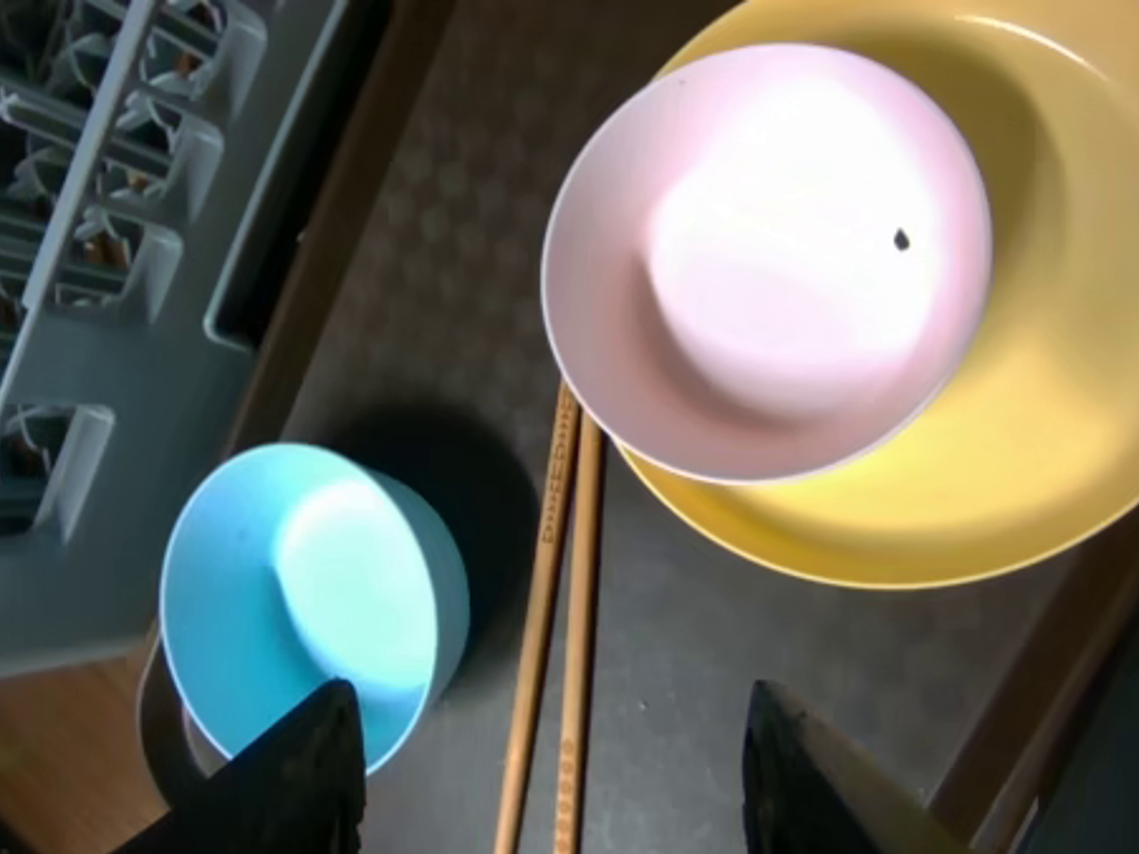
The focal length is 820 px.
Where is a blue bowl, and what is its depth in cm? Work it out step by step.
Location: (311, 607)
Endpoints: (161, 594), (470, 620)
Apparent size = sqrt((470 - 161)^2 + (620 - 594)^2) = 310 px
True size: about 11.7 cm
Distance = focal length * true size / apparent size = 820 * 11.7 / 310 = 30.9 cm
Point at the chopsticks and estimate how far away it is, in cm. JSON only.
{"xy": [579, 562], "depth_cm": 28.6}
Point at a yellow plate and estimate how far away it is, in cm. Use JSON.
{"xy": [1107, 380], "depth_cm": 22.8}
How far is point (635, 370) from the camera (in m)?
0.26
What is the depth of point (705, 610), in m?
0.27
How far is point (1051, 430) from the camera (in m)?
0.23
